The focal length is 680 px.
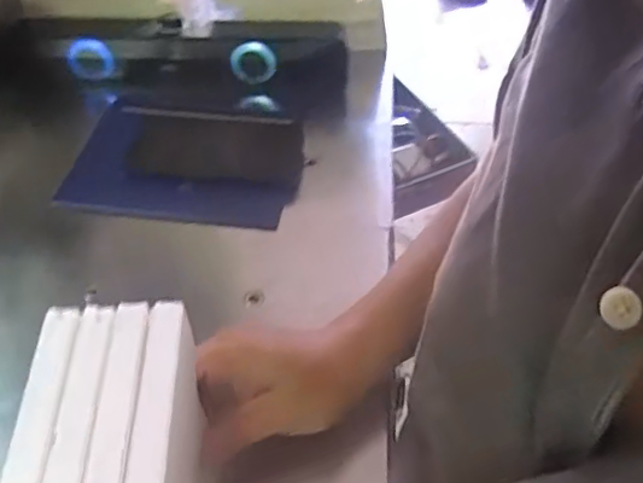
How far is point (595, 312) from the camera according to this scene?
8.08 inches

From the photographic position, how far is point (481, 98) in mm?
1868

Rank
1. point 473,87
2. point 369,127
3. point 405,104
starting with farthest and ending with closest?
point 473,87 → point 405,104 → point 369,127

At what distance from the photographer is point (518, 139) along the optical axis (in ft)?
0.859

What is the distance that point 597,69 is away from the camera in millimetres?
241

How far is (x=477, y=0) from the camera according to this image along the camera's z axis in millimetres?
2149

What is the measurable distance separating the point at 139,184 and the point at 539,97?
17.47 inches

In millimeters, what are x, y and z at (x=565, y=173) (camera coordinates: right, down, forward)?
(86, -24, 240)

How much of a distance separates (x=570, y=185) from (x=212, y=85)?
21.29 inches

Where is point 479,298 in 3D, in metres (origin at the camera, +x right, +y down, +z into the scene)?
(0.062, 0.022, 0.266)

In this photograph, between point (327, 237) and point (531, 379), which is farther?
point (327, 237)

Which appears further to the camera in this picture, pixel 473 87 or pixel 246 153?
pixel 473 87

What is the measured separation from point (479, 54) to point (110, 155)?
1563mm

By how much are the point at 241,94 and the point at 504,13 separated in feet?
5.212

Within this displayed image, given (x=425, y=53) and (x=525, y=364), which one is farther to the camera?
(x=425, y=53)

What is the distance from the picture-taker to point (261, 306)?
0.552 m

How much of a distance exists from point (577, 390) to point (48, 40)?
0.680m

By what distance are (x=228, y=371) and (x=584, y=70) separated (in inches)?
10.60

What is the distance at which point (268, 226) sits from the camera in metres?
0.617

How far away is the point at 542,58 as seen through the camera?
0.258 meters

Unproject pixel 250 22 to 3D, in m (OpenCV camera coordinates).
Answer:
(-0.077, -0.235, 0.732)

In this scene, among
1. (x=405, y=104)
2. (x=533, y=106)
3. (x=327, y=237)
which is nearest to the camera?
(x=533, y=106)

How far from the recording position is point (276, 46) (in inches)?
28.03
